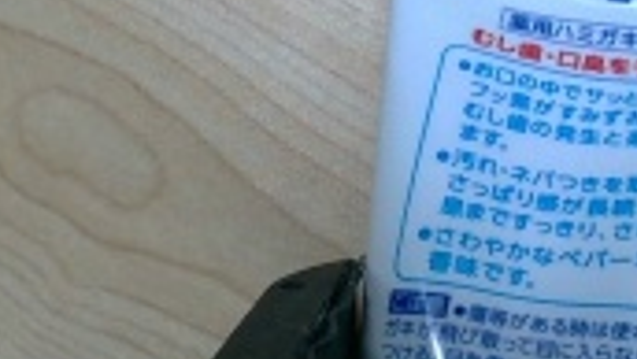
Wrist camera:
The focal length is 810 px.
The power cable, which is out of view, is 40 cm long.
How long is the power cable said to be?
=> 40 cm
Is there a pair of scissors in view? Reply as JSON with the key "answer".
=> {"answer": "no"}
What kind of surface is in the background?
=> It is a light wood-grain surface.
checking depth order, the white toothpaste tube at <572, 323> or point <268, 135> nearer the camera?
=> The white toothpaste tube at <572, 323> sits closer.
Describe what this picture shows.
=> A white tube with blue and red Japanese text is seen close up against a light wood-grain surface, with a dark gripper tip at the bottom edge.
